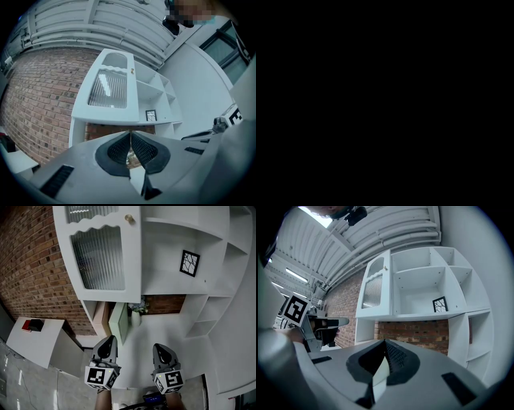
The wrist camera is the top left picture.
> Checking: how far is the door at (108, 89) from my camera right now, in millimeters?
298 mm.
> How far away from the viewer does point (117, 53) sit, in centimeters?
46.0 cm.
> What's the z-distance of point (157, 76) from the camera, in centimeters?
71.8 cm.
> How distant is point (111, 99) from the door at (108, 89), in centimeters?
5.8 cm.
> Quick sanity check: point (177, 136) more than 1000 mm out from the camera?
No.
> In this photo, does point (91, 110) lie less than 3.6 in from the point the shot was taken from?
No.
